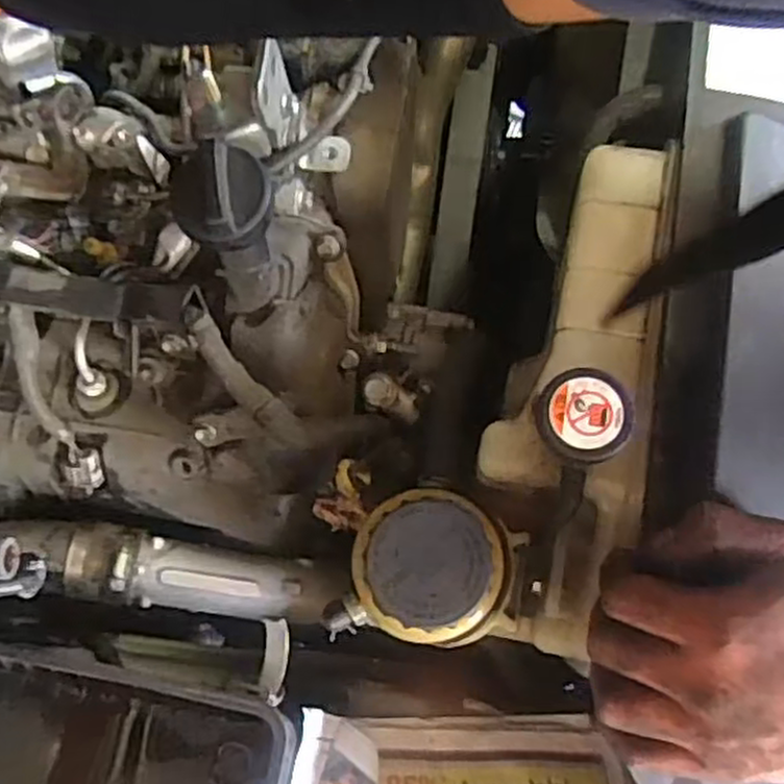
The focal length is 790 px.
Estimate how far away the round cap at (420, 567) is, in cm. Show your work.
Edge pixels: (432, 487), (432, 646)
Physical span ≈ 8.2 cm
Span in pixels = 646 - 487 = 159 px
Depth = focal length * physical span / span in pixels = 790 * 8.2 / 159 = 40.7 cm
